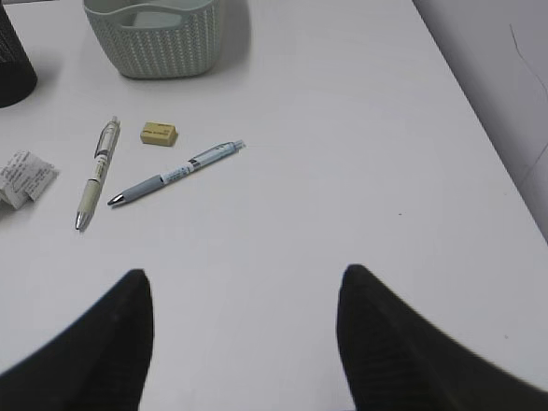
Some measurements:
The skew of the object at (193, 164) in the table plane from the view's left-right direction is 34 deg.
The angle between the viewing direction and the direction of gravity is 37 deg.
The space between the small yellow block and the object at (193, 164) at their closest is 3.4cm.
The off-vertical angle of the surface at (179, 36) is 7 deg.
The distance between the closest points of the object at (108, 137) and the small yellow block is 2.7cm.
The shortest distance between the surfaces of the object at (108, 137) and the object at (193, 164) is 1.2cm.
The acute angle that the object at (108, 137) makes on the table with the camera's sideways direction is 90 deg.
